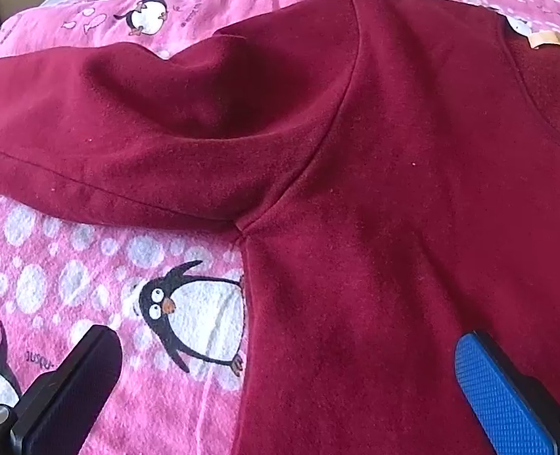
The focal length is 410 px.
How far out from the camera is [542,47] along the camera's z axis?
0.751ft

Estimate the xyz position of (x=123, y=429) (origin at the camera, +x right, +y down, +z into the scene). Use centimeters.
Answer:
(-6.8, 8.7, 15.0)

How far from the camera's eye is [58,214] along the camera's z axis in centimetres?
18.1

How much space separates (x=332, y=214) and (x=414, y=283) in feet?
0.160

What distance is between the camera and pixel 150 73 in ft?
0.648

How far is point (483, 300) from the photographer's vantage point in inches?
6.89

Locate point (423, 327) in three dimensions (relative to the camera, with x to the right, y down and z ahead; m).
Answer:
(0.061, 0.043, 0.161)

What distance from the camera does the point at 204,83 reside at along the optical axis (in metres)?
0.200

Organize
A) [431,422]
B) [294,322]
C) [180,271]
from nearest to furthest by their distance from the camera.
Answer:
[431,422]
[294,322]
[180,271]

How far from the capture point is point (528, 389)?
0.074 meters

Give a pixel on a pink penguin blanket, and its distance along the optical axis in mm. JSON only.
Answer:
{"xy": [31, 281], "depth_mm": 176}

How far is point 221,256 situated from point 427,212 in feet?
0.353

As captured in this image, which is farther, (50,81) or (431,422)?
(50,81)

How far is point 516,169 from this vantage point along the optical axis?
0.680 feet

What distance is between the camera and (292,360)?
0.158 meters

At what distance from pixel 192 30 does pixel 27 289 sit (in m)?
0.194

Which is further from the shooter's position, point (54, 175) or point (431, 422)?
point (54, 175)

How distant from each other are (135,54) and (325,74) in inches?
4.30
